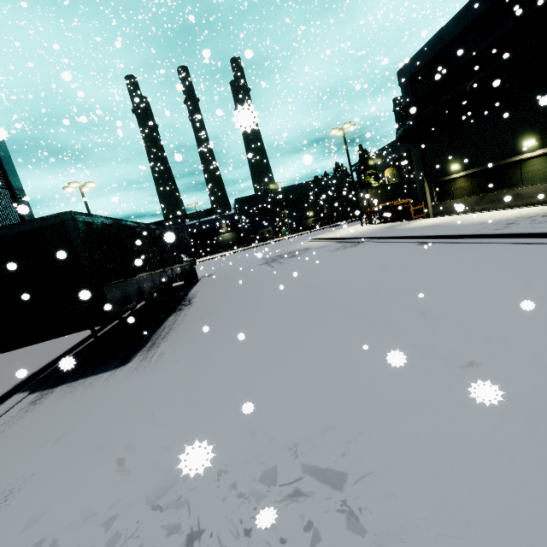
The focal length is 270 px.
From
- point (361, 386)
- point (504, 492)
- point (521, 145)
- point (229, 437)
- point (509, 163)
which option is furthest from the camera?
point (509, 163)

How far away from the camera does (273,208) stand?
57594mm

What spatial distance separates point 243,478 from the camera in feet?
9.39

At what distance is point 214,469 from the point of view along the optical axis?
306 cm

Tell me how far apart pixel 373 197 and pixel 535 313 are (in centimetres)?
3141

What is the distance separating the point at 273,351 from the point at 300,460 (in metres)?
2.74

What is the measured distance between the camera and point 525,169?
14.2m

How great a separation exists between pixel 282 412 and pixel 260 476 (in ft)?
3.14

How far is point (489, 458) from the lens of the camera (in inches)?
95.2

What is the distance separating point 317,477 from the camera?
2662mm

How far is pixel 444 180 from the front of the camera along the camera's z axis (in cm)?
1922

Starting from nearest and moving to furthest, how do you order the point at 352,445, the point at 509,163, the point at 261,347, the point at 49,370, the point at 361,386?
the point at 352,445 < the point at 361,386 < the point at 261,347 < the point at 49,370 < the point at 509,163

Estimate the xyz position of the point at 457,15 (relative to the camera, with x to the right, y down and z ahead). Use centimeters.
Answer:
(1008, -1410, 1496)

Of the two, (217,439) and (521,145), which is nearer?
(217,439)

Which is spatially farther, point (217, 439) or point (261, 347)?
point (261, 347)

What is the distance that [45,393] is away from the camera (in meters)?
6.58

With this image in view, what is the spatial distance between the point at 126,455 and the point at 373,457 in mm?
3167

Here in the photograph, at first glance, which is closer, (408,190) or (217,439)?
(217,439)

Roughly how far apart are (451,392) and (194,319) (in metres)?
8.29

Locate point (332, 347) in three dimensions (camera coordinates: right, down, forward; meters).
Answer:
(1.12, 1.39, 5.14)

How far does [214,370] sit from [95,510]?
272 cm

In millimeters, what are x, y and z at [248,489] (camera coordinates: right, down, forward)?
(-251, 2150, 2725)

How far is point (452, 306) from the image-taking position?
219 inches
